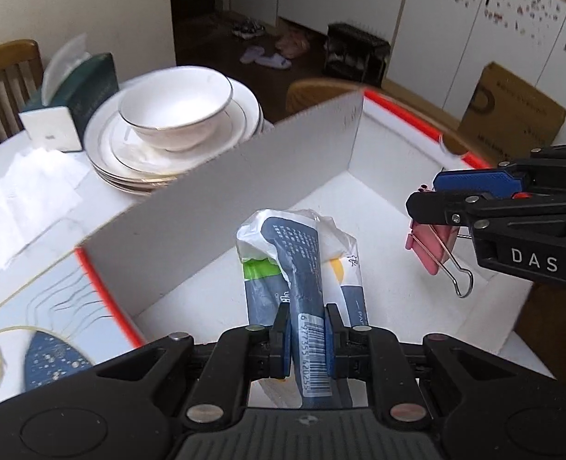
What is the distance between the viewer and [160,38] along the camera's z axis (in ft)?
3.60

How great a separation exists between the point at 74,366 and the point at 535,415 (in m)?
0.31

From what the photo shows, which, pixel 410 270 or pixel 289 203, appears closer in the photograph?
pixel 410 270

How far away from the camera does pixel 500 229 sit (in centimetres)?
11.2

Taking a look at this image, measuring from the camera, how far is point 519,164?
0.16 metres

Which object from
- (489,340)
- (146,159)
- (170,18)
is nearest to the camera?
(489,340)

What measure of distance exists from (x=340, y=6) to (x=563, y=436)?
7.545 feet

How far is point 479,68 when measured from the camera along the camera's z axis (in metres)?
1.40

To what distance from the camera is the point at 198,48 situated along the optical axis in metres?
2.22

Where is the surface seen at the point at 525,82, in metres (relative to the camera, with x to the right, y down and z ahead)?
(1.104, -0.688, 1.204)

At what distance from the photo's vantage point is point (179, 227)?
24.8 centimetres

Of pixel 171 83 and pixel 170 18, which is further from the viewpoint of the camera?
pixel 170 18

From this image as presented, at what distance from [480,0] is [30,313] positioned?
6.232ft

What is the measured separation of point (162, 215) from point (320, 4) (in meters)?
2.27

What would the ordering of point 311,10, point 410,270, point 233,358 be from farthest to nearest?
1. point 311,10
2. point 410,270
3. point 233,358

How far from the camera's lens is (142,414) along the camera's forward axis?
0.06 meters

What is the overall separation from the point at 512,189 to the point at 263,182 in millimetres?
194

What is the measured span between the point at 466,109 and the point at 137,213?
185.1 centimetres

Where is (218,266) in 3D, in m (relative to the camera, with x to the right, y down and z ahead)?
(-0.058, 0.032, 0.306)

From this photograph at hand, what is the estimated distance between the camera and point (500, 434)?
45mm

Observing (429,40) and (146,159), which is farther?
(429,40)

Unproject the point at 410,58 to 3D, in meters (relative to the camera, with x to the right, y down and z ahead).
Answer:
(0.701, -0.969, 1.689)

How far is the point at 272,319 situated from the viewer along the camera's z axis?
13.9cm
